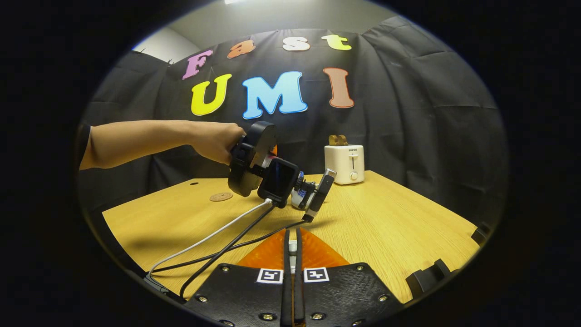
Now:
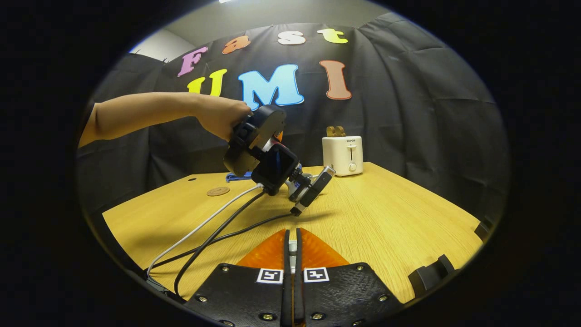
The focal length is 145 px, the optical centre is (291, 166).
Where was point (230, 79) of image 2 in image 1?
[234, 84]
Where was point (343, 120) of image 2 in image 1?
[345, 128]
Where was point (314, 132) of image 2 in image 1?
[317, 140]
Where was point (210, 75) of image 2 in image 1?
[215, 80]
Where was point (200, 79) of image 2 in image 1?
[205, 83]
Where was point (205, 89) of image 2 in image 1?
[209, 93]
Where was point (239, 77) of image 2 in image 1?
[244, 83]
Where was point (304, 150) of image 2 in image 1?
[307, 158]
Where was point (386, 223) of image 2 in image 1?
[386, 230]
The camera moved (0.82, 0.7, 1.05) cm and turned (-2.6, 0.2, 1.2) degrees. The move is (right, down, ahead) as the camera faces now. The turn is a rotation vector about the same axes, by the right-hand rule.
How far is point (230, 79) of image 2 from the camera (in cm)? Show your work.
Match in image 1: (234, 84)
Lens distortion: too large to triangulate
Estimated depth ≈ 64.3 cm
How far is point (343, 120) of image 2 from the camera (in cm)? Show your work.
Match in image 1: (345, 128)
Lens distortion: too large to triangulate
Estimated depth ≈ 69.5 cm
